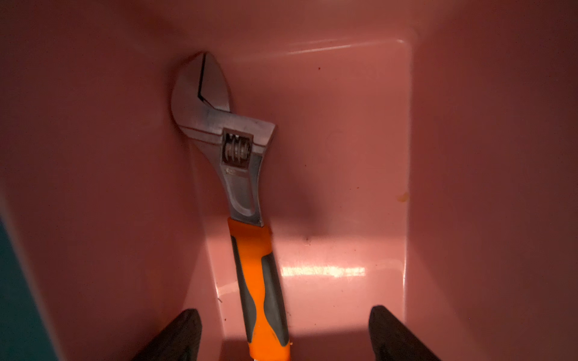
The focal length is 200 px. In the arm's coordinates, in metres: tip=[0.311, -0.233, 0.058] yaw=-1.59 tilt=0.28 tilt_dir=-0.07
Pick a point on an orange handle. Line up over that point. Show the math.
Orange handle: pixel (259, 286)
Going straight down, the gripper lands at: (285, 255)
Gap right in the picture ≈ -0.016 m
Gap up in the picture ≈ -0.012 m
Picture right, in the arm's axes = (cos(yaw), sin(yaw)) = (cos(-1.59), sin(-1.59)) = (-0.019, -1.000)
Picture up, in the arm's axes = (-sin(yaw), cos(yaw)) = (1.000, -0.019)
Move = gap right · picture right + gap up · picture up = -0.016 · (-0.019, -1.000) + (-0.012) · (1.000, -0.019) = (-0.012, 0.016) m
New position = tip + move = (0.311, -0.233) + (-0.012, 0.016) = (0.299, -0.217) m
Distance to move = √((-0.012)² + 0.016²) = 0.02000 m
Lined up before moving (within 0.02 m)? 0.02000 ≥ 0.02, so no
